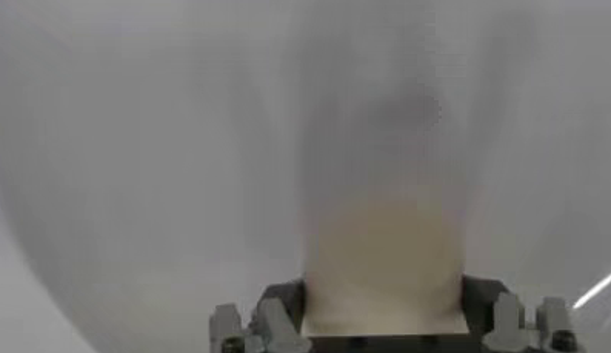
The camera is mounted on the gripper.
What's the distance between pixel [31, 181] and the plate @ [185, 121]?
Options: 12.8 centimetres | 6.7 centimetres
6.7 centimetres

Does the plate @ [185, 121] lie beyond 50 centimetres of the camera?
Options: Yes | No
No

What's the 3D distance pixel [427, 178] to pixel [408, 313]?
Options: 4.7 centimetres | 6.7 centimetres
6.7 centimetres

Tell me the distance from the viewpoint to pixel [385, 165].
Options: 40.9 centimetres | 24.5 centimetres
24.5 centimetres

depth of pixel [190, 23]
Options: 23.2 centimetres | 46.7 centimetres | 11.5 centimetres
23.2 centimetres

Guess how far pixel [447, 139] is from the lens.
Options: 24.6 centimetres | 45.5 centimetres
24.6 centimetres

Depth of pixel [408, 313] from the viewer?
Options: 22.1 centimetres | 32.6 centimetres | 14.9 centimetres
22.1 centimetres

